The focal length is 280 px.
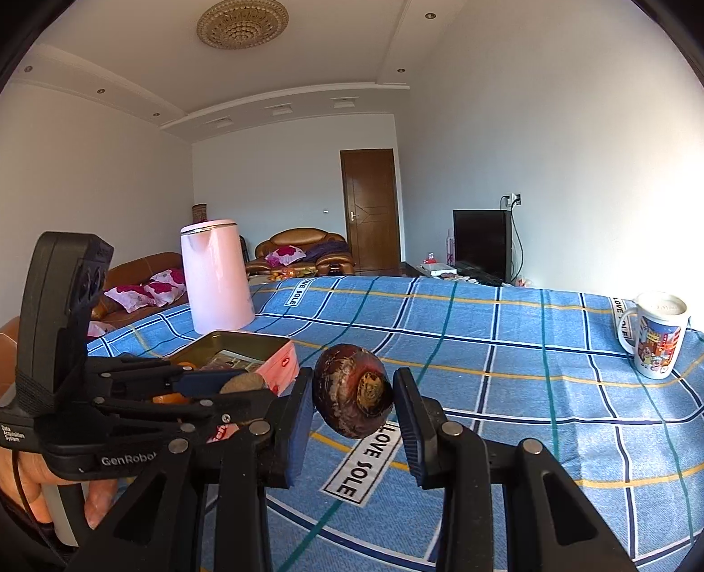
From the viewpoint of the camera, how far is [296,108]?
3.552m

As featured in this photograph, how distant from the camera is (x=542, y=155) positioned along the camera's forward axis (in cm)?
111.9

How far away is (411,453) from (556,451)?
0.612ft

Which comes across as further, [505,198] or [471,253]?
[471,253]

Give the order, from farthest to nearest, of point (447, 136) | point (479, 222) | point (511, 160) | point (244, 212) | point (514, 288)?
1. point (244, 212)
2. point (447, 136)
3. point (479, 222)
4. point (511, 160)
5. point (514, 288)

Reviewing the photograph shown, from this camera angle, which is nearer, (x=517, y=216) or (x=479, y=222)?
(x=517, y=216)

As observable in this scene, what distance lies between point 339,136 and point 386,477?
4.709 m

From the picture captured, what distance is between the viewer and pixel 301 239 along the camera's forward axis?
393.1 cm

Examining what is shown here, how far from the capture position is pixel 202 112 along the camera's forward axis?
300.0 centimetres

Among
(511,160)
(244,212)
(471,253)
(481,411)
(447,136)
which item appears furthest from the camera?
(244,212)

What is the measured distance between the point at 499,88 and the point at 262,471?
2111 millimetres

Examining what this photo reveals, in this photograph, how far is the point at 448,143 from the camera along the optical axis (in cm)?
232.6

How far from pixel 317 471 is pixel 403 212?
456.0 cm

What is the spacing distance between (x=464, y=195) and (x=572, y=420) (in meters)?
2.367

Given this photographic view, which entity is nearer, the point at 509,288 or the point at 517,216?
the point at 509,288

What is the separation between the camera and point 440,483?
0.061 m

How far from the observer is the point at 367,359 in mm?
112

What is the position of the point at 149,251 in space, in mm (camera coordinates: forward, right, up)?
(2883, -2636, 502)

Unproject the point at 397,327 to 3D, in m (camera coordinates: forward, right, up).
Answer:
(0.425, 0.071, -0.065)

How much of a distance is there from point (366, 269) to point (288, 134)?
2.663 meters

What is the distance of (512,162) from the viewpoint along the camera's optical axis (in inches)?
55.88

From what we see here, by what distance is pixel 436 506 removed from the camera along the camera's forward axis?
0.451ft

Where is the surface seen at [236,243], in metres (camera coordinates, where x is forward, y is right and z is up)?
(0.506, -0.226, 0.087)
